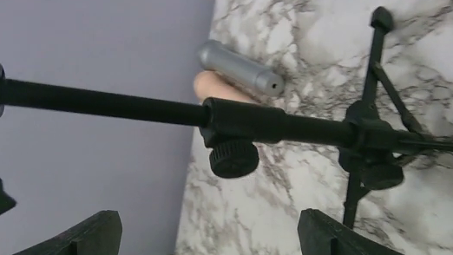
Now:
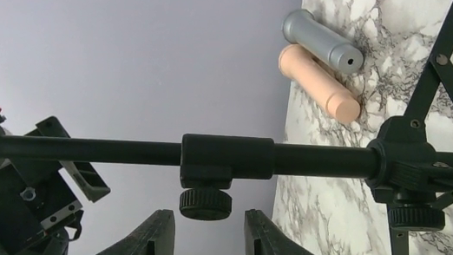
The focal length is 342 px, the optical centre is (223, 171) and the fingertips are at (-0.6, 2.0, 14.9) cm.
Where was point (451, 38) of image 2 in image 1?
[378, 53]
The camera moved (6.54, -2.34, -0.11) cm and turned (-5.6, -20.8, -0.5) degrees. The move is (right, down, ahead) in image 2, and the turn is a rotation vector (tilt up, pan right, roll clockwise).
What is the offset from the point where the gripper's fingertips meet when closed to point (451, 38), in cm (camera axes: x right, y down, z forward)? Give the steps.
In image 1: (378, 53)
Lens distortion: small
Without the rotation = (378, 53) rotated by (5.6, 20.8, 0.5) degrees = (583, -27)
Disparity in x = 583 - 451 = 132 px
Pixels from centre = 583 - 223 = 360 px
Depth = (focal length * move right - pixels from centre * move ahead) / disparity = (342 * 6.54 - 360 * (-0.11)) / 132 = (2236.68 - (-39.6)) / 132 = 2276.28 / 132 = 17.2 cm
Right of the camera ~ 11.6 cm
Down from the camera ~ -6.8 cm
From the fingertips = (right, down, depth) - fingertips = (11.6, -6.8, 17.2) - (-0.6, 2.0, 14.9) = (12.2, -8.8, 2.3) cm
Between the fingers? no
